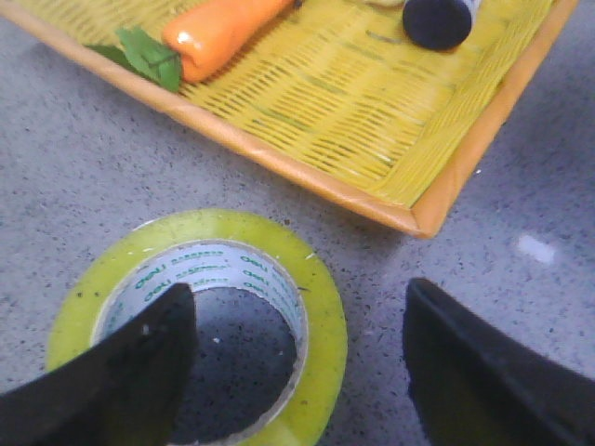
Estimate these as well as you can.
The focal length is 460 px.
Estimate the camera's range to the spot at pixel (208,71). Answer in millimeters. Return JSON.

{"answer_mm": 293}

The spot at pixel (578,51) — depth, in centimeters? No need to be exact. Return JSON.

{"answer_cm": 35}

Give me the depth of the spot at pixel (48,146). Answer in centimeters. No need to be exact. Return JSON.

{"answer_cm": 28}

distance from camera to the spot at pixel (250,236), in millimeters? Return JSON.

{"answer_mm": 194}

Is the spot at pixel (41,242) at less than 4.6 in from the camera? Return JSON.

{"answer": false}

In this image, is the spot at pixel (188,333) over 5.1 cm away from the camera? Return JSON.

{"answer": true}

